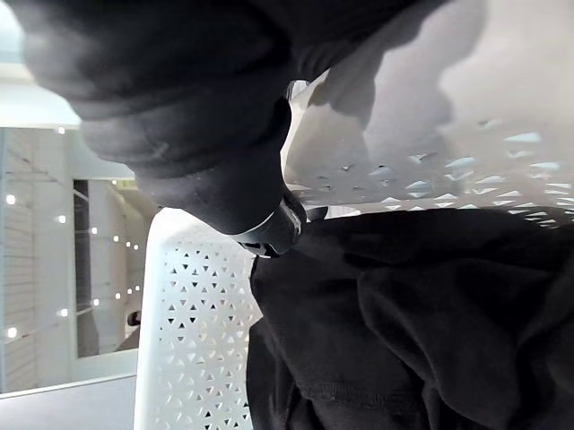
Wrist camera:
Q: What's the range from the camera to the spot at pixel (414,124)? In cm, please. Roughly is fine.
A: 6 centimeters
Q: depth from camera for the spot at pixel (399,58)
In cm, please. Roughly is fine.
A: 5 centimeters
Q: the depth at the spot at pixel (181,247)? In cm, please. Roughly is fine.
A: 22 centimeters
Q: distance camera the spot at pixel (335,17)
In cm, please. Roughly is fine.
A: 5 centimeters
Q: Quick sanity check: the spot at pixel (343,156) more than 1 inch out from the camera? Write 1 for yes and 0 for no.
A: 1
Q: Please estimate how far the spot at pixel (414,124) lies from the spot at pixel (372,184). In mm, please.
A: 29 millimeters
